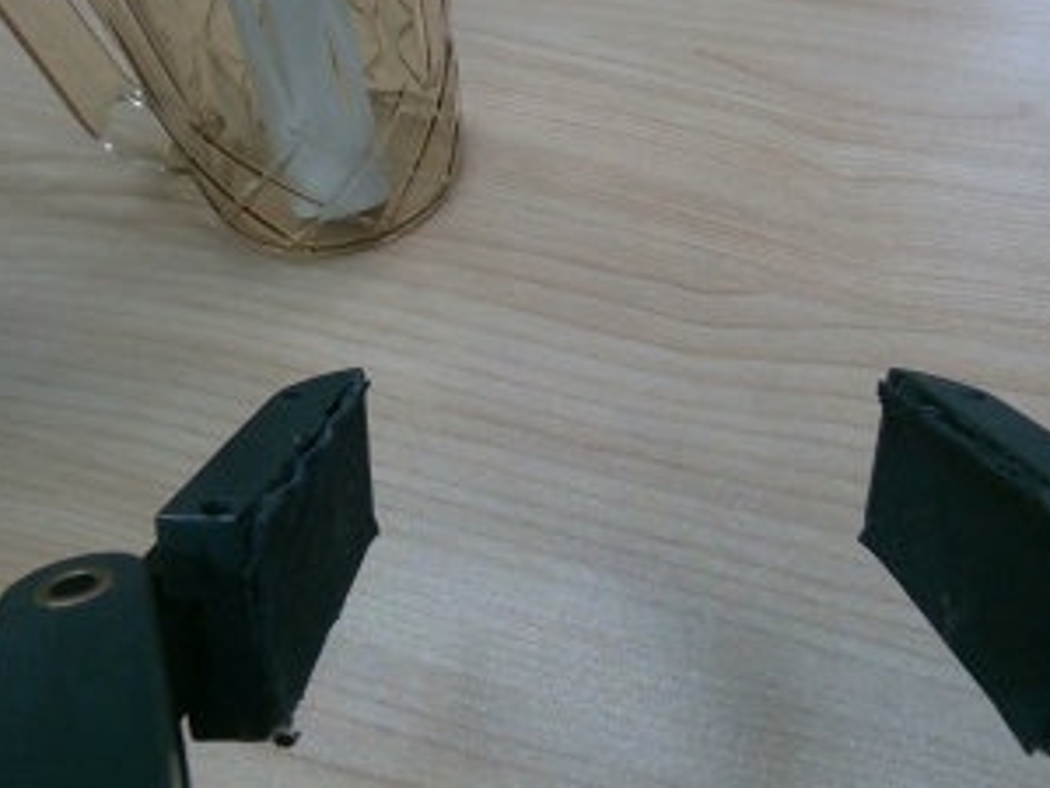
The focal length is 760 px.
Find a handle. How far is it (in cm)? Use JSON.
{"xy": [50, 33], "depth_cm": 18.1}
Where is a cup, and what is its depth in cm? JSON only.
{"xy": [393, 120], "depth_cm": 17.3}
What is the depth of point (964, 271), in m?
0.183
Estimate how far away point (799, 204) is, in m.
0.198
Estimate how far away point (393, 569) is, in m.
0.144
